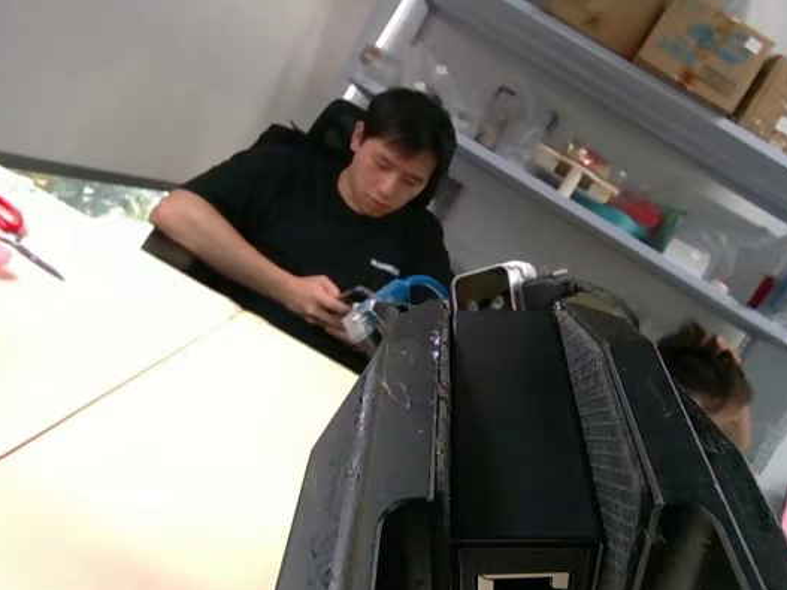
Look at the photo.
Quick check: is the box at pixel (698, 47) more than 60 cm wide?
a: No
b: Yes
a
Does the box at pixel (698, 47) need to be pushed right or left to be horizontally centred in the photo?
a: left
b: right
a
